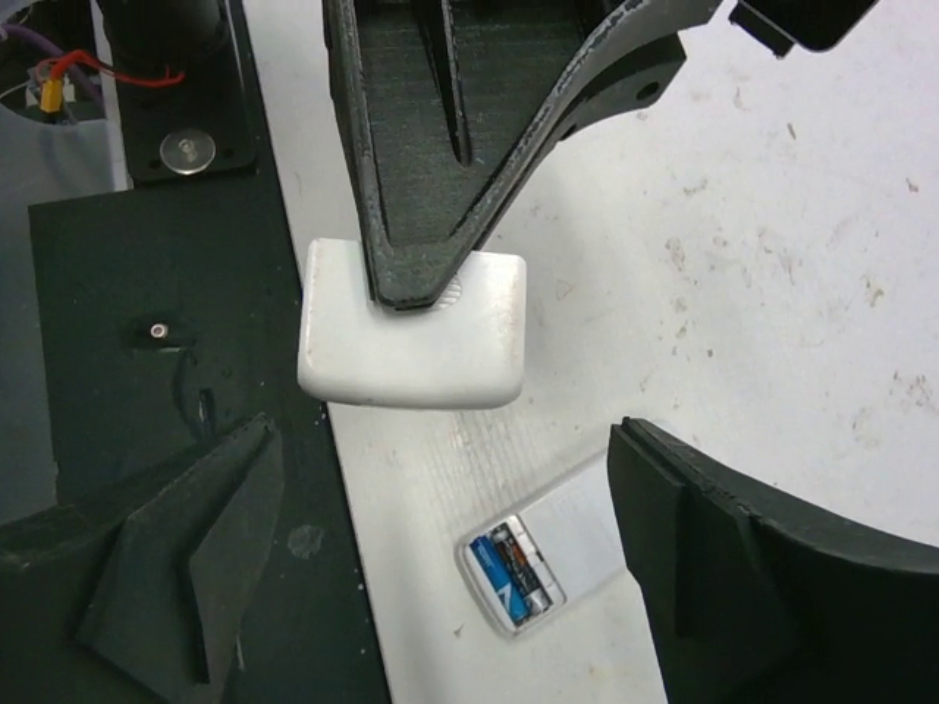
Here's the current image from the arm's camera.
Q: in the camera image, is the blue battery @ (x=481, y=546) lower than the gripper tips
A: yes
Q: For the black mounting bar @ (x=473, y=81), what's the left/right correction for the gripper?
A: right 0.3 inches
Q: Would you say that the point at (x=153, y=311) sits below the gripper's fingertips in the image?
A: no
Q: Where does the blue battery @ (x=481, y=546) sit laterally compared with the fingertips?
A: right 0.6 inches
